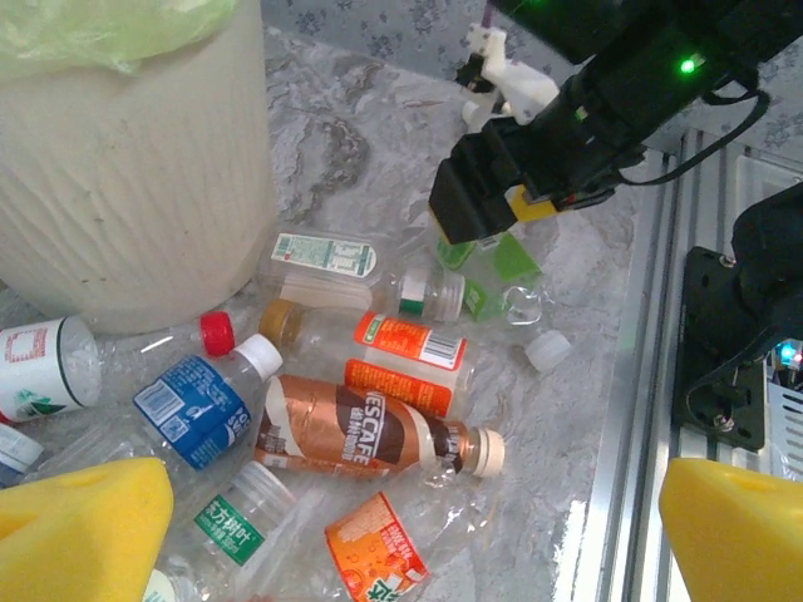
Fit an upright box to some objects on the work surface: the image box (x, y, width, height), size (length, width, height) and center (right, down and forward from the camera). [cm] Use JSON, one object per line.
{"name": "clear bottle blue label", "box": [134, 356, 117, 114], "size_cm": [5.5, 4.6, 6.2], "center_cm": [-13.1, 7.8, 32.3]}
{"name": "brown Nescafe bottle", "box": [256, 375, 248, 103], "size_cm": [15.6, 5.0, 6.4], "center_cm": [-0.9, 9.5, 32.6]}

